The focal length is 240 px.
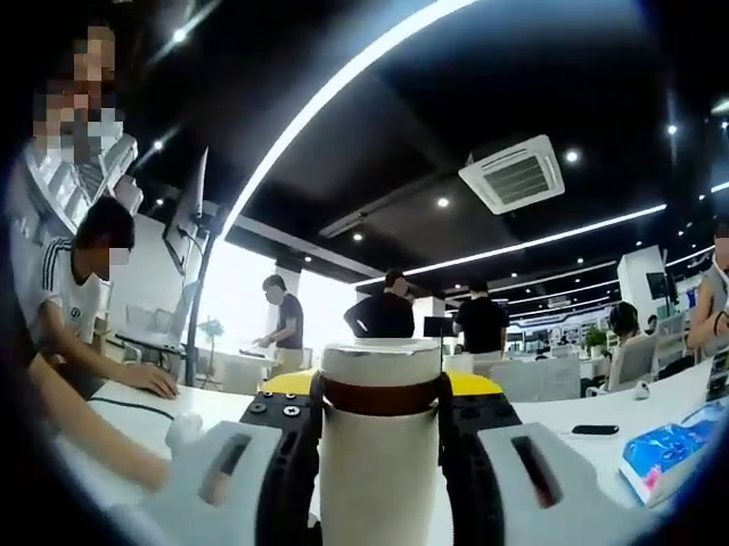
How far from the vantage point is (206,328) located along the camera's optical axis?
2707 mm

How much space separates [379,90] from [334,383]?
7.568 feet

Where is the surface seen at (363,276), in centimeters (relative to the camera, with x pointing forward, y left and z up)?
(595.1, 31.3, -28.7)

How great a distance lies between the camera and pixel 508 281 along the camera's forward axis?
5.34 metres

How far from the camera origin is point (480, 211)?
322.1 centimetres

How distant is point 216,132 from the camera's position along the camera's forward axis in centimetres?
201.2

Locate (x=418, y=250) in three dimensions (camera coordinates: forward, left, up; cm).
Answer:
(452.8, -79.8, 27.8)

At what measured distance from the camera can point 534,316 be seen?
5.62 meters

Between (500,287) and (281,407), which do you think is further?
(500,287)

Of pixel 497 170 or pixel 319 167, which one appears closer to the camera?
pixel 497 170

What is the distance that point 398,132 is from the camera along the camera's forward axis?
2.18 metres

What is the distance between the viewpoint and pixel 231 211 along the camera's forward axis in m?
2.92

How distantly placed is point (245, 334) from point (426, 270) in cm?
392.2

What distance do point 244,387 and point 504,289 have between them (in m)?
5.90

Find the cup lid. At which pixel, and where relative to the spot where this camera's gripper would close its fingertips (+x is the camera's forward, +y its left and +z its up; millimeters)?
(381, 365), offset (-34, 9, 14)

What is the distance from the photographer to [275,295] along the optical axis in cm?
239.4

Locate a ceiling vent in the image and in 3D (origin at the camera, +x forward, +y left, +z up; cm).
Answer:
[515, 173], at (206.2, -143.6, 95.3)

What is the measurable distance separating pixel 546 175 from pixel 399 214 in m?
2.16

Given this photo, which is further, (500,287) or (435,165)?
(500,287)
